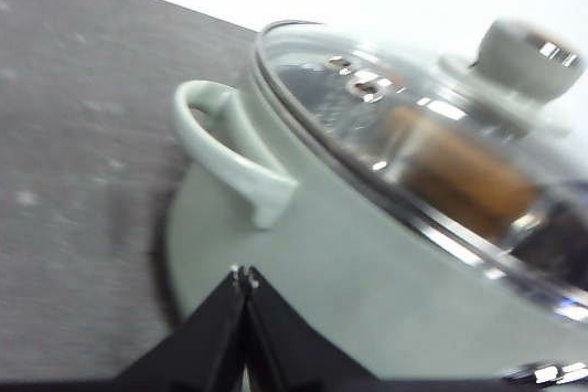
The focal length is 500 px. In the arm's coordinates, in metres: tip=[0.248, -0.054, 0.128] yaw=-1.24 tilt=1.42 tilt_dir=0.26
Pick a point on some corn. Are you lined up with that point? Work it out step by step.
Corn: at (463, 173)
Spot straight below the gripper: below the image
Error right in the image: about 0.134 m
Error up in the image: about 0.149 m
Image right, in the arm's axes = (cos(yaw), sin(yaw)) = (cos(-1.24), sin(-1.24)) = (0.325, -0.946)
Image up, in the arm's axes = (-sin(yaw), cos(yaw)) = (0.946, 0.325)
Move = error right * image right + error up * image up = 0.134 * (0.325, -0.946) + 0.149 * (0.946, 0.325) = (0.185, -0.078) m
Goal = tip + move = (0.248, -0.054) + (0.185, -0.078) = (0.433, -0.132) m
Length of the move = sqrt(0.185^2 + (-0.078)^2) = 0.201 m
Lined up (within 0.02 m)? 0.201 >= 0.02, so no
